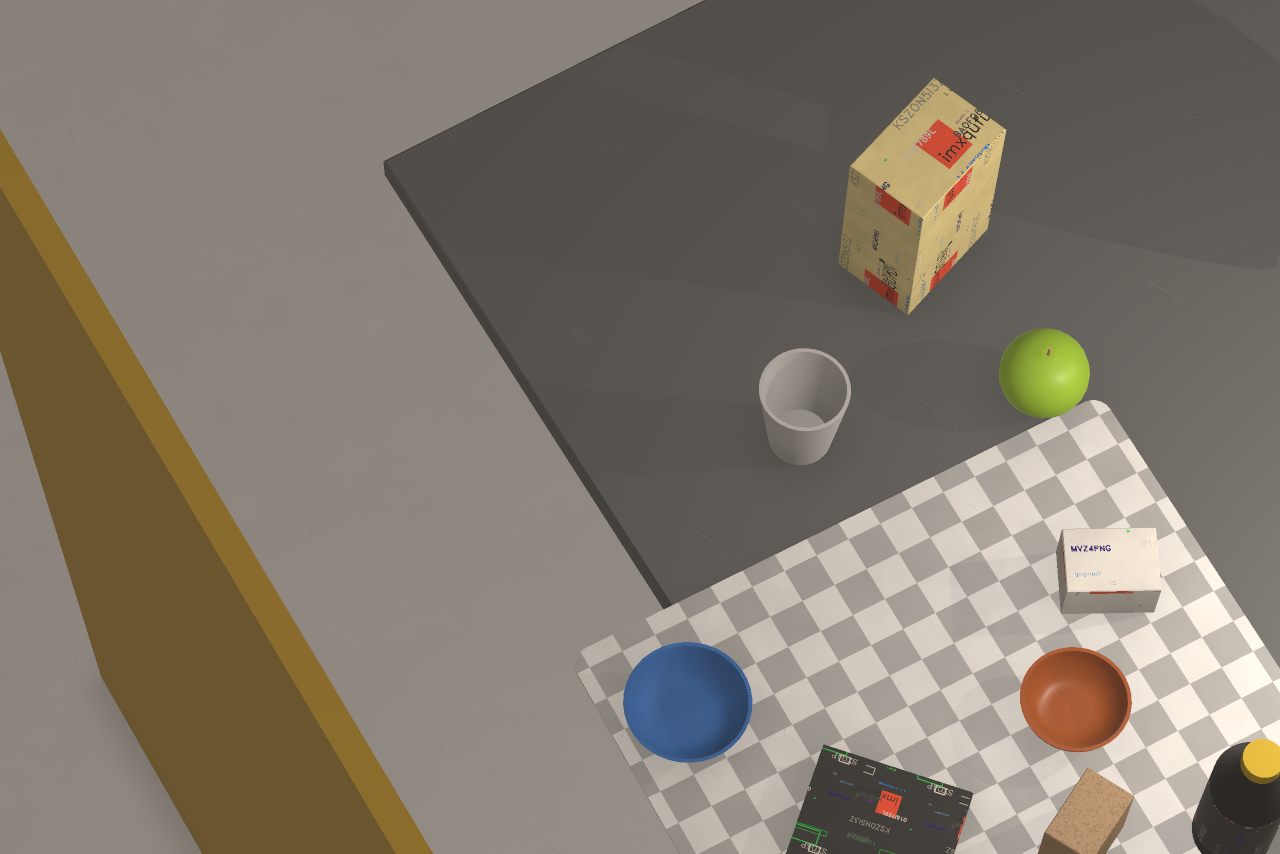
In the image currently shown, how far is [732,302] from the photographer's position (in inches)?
123.43

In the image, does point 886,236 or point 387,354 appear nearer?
point 886,236

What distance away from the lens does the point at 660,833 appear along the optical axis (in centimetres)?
370.1

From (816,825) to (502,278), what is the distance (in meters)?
0.534

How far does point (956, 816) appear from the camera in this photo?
292.6 cm

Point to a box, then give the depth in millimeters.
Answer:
(920, 195), 2993 millimeters

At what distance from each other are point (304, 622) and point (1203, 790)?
1131 millimetres

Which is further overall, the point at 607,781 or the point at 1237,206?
the point at 607,781

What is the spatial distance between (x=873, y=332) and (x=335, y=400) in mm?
917

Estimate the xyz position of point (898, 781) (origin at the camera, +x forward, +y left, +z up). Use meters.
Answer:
(2.938, -0.196, -0.269)

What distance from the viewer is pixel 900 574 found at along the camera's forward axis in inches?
119.31

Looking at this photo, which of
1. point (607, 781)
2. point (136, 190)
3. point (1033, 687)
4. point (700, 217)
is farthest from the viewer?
point (136, 190)

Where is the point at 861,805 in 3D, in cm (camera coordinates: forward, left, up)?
(292.9, -16.7, -28.6)

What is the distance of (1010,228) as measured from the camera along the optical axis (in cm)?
316.7

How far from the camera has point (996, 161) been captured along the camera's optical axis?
3055mm

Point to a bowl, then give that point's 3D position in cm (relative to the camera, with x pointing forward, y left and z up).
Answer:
(1075, 699), at (298.2, -33.5, -21.0)

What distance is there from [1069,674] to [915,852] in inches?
7.62

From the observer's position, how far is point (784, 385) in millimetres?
3054

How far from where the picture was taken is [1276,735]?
297.5 cm
